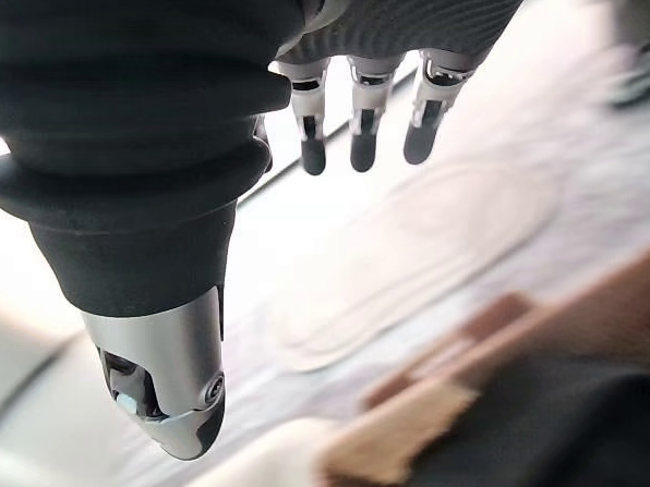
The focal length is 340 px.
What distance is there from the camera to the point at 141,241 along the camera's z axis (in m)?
0.065

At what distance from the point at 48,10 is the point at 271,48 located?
1.30 inches

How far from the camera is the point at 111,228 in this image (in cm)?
5.9

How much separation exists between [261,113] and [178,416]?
0.082m

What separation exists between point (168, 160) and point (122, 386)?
0.197 feet

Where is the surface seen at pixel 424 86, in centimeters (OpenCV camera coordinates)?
(4.2, -6.7, 15.1)

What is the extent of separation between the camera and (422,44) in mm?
102

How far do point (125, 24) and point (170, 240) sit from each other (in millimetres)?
36

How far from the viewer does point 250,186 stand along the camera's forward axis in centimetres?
7.3

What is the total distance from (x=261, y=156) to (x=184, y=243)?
0.96 inches

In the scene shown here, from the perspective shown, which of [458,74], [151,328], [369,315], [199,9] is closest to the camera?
[199,9]

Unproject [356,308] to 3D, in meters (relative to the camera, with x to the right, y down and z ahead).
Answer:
(0.076, 0.160, 0.838)

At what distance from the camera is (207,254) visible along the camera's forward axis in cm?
7.7

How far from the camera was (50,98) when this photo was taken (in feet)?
0.161

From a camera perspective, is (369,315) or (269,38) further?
(369,315)

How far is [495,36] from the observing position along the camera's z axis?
0.105 meters

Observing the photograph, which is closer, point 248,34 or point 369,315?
point 248,34

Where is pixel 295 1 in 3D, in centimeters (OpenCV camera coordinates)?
(-0.5, -4.3, 6.2)

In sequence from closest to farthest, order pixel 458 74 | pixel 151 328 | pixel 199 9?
pixel 199 9 → pixel 151 328 → pixel 458 74

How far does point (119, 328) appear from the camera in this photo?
7.6cm

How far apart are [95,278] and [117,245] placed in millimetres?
10

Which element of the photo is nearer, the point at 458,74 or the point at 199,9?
the point at 199,9

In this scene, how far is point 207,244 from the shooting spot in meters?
0.075
